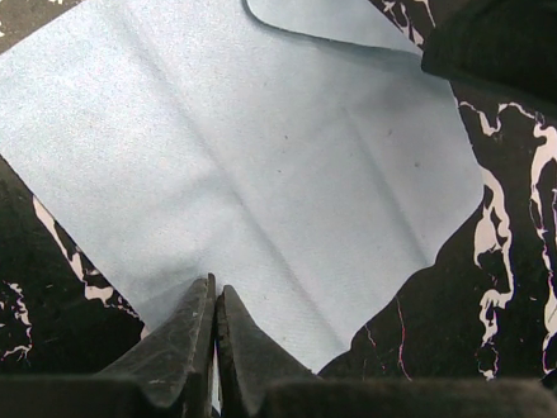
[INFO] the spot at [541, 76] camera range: 131 millimetres
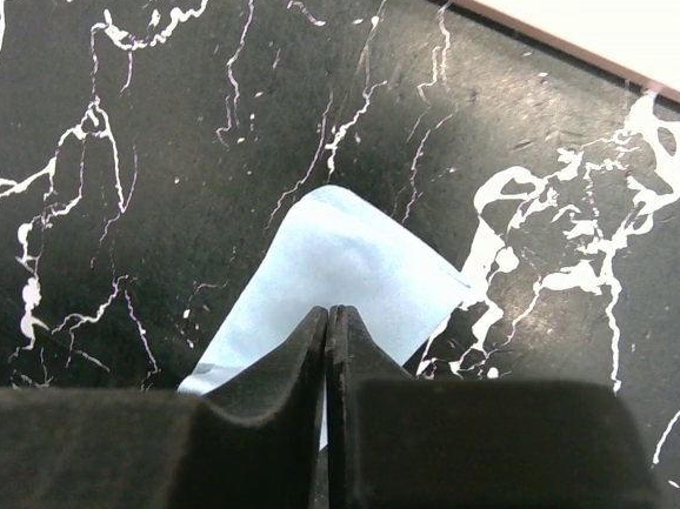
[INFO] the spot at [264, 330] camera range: 180 millimetres
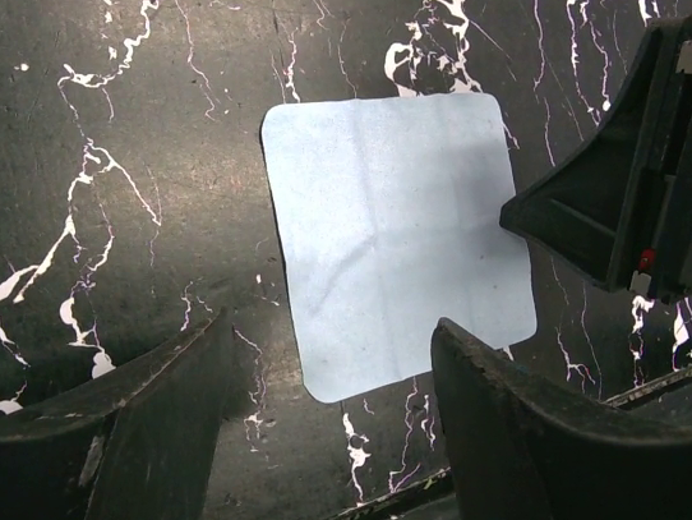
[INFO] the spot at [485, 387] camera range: 96 millimetres
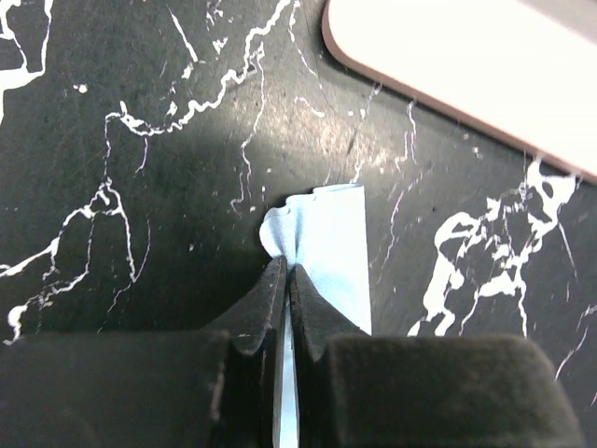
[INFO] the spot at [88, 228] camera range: 141 millimetres
